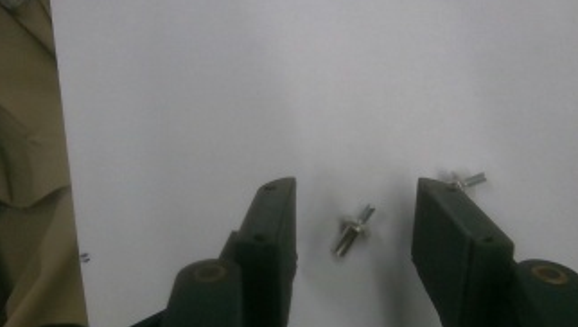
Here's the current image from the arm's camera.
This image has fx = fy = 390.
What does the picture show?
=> Two dark gripper fingers reach over a plain white surface with small silver metal fasteners on it, beside some brownish fabric.
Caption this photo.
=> Gripper over small metal parts
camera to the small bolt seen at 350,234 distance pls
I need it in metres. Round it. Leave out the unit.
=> 0.11
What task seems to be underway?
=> Picking up a small metal part
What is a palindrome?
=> A palindrome is a word or phrase that reads the same forwards and backwards.
